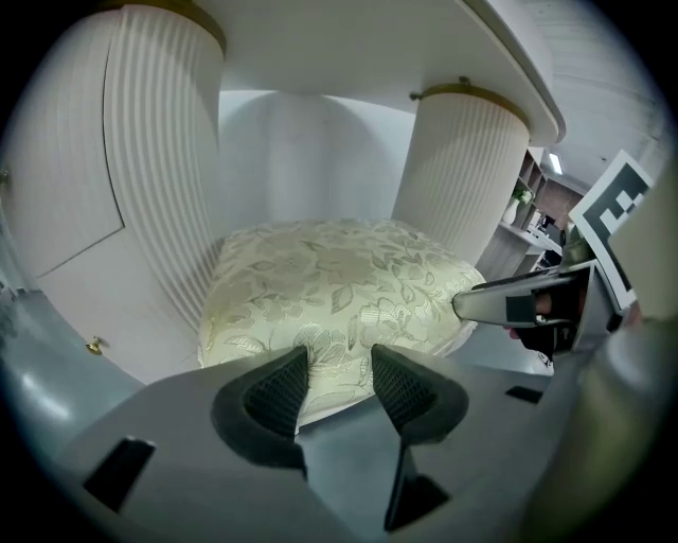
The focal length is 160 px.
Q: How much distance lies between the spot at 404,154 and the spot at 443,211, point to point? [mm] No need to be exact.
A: 470 mm.
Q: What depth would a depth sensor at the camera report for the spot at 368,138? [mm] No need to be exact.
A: 497 mm.
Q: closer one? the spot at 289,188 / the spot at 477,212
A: The spot at 477,212.
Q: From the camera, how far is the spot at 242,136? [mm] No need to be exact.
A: 372 mm.
